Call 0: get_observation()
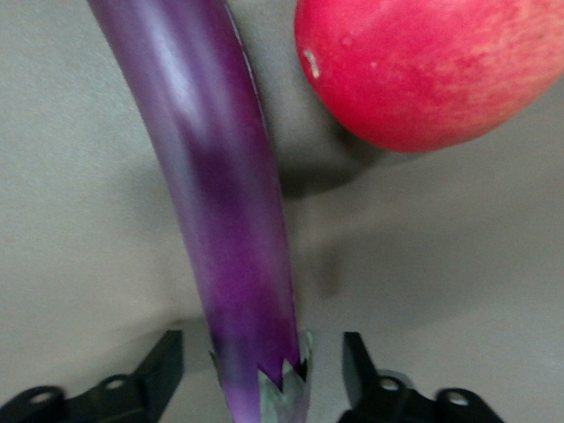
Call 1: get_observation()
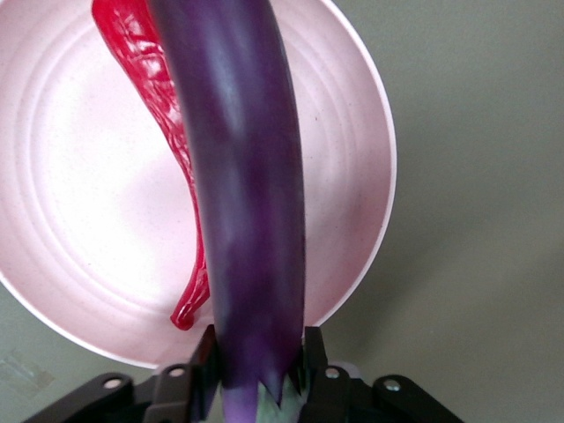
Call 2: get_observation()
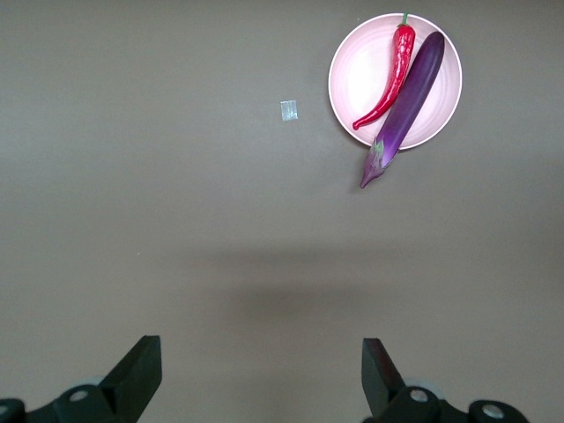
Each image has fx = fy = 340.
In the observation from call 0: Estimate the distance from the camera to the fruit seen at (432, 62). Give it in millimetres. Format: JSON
{"result_mm": 79}
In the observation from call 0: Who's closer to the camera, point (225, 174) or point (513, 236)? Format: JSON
{"result": "point (225, 174)"}
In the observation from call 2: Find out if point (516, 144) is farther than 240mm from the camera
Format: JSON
{"result": true}
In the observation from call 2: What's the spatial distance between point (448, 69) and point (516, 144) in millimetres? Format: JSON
{"result_mm": 162}
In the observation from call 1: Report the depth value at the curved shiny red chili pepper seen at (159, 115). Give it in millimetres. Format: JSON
{"result_mm": 164}
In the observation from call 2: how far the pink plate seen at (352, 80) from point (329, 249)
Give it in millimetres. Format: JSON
{"result_mm": 270}
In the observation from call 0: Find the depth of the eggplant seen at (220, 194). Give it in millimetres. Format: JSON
{"result_mm": 113}
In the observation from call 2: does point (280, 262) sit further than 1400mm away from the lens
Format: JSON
{"result": false}
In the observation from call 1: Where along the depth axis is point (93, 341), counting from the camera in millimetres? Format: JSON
{"result_mm": 168}
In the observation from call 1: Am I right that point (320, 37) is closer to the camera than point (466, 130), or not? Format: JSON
{"result": true}
